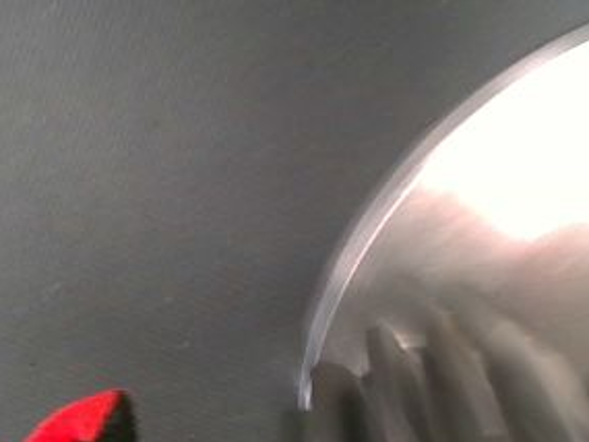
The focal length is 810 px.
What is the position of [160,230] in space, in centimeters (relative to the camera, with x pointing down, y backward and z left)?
(0.1, -12.0, 2.0)

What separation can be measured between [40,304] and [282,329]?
0.037m

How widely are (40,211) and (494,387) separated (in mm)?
69

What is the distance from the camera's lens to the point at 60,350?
0.411 ft

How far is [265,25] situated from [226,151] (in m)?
0.019

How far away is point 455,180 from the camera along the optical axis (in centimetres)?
12.0

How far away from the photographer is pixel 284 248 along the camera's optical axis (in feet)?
0.403

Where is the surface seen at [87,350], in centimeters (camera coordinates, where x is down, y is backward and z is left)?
(2.0, -12.6, 3.2)

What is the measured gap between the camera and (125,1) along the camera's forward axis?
0.359 feet

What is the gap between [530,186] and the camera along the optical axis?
12.0cm

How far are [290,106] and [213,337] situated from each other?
0.126ft

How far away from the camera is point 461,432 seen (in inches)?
3.90

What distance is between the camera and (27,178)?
11.6cm

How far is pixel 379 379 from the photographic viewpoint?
0.116 meters

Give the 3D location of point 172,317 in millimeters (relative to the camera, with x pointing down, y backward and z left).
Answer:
(15, -125, 19)

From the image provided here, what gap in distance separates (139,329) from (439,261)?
48 millimetres

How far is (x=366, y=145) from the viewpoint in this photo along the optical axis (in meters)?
0.118
